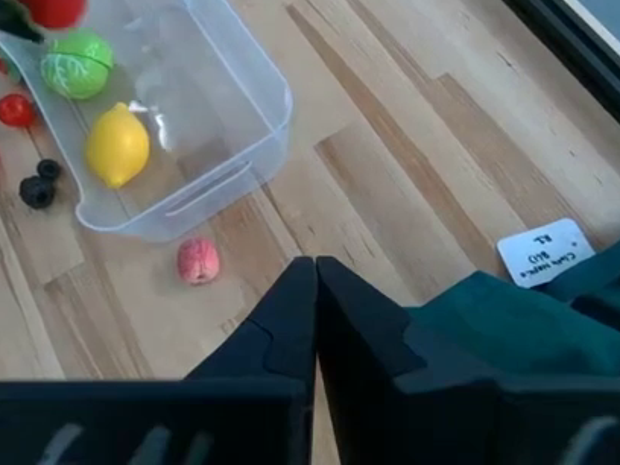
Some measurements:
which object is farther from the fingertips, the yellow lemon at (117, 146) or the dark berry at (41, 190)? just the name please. dark berry
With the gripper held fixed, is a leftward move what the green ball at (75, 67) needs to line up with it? no
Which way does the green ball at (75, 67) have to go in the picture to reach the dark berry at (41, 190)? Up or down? down
